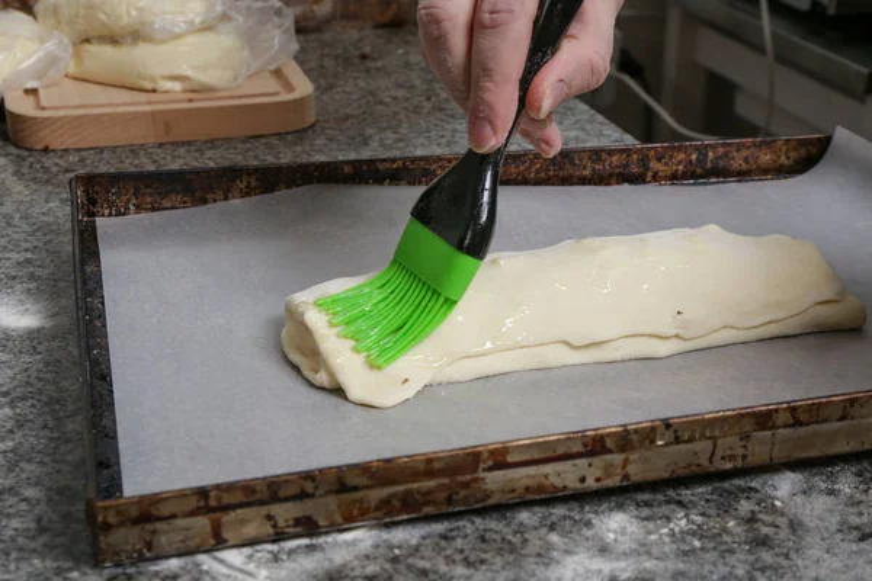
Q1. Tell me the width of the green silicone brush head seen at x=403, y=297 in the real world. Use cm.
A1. Roughly 3.6 cm.

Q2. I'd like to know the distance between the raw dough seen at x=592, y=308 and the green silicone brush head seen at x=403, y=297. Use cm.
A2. ~9.1 cm

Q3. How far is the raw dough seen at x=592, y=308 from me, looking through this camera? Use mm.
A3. 809 mm, roughly.

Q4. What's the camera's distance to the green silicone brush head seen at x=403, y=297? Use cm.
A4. Roughly 79.3 cm from the viewpoint.

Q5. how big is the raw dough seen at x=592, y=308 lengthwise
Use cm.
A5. Somewhere around 26.2 cm.

